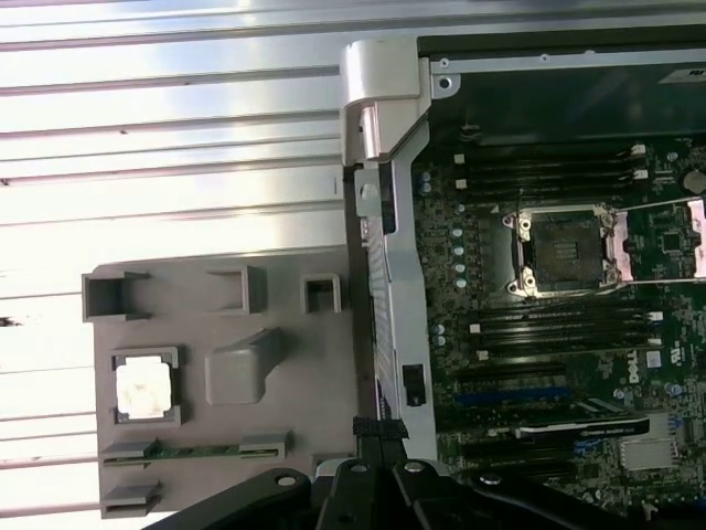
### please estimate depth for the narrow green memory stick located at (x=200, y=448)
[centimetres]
The camera is 35.9 cm from the narrow green memory stick located at (x=200, y=448).

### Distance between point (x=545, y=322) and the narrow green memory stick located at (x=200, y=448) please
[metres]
roughly 0.304 m

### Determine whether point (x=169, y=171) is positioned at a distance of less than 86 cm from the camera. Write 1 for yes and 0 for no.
1

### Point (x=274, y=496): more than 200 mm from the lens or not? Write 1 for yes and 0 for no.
0

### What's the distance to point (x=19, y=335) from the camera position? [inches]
Roughly 14.5 in from the viewpoint.

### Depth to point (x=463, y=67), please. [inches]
It's about 8.4 in away.

